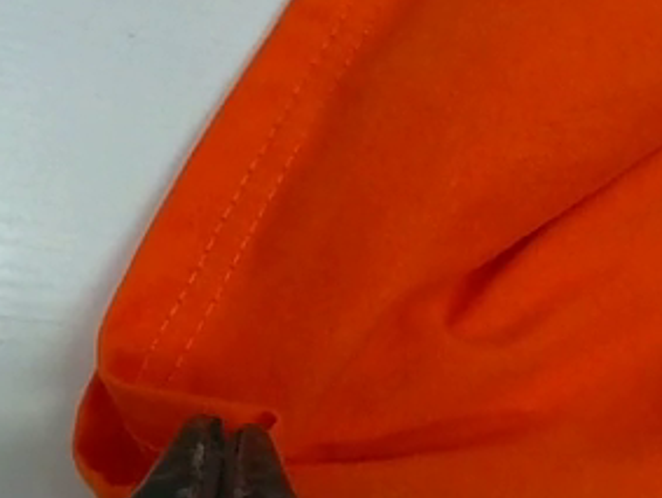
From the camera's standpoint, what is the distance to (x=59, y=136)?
171mm

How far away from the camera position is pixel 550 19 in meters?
0.183

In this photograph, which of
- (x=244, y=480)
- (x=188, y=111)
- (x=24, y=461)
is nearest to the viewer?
(x=244, y=480)

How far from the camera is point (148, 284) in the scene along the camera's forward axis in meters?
0.170

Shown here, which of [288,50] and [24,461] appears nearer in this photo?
[24,461]

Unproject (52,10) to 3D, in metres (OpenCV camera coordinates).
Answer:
(-0.053, -0.045, 0.174)

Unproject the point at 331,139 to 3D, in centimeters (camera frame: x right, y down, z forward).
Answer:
(0.0, -2.1, 18.2)

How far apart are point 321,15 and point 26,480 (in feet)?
0.353

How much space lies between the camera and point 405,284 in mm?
173

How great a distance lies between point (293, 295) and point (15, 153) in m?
0.058

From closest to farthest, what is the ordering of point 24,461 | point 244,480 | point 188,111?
point 244,480
point 24,461
point 188,111

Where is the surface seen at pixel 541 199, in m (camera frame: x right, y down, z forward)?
(0.041, -0.009, 0.184)

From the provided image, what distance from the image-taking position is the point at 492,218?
0.591 ft

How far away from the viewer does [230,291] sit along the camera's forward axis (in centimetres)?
17.3

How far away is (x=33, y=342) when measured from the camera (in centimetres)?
16.3

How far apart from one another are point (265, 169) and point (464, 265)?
0.141 ft

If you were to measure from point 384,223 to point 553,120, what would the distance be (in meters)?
0.038

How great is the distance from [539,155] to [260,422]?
0.073m

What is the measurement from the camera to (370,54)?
0.617 ft

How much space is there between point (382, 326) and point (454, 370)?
1.7 centimetres

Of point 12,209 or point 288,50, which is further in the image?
point 288,50

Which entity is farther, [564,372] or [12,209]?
[564,372]

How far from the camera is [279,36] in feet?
0.617
